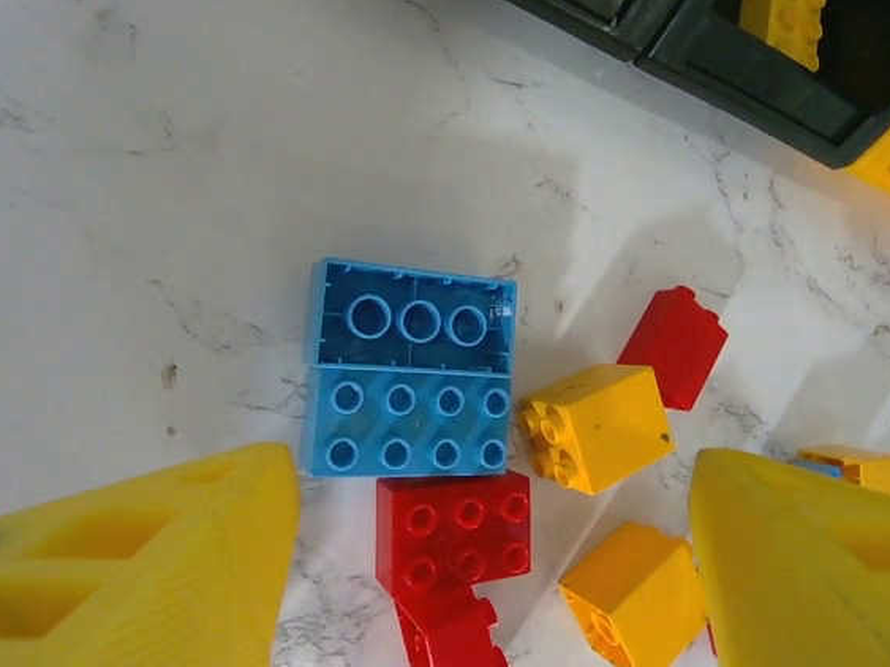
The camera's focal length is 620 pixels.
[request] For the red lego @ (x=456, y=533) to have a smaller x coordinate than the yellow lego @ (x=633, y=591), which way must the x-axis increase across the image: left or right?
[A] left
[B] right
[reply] B
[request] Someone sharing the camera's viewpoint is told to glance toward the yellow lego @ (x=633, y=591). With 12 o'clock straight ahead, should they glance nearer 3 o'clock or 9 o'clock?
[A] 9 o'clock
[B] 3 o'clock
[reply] B
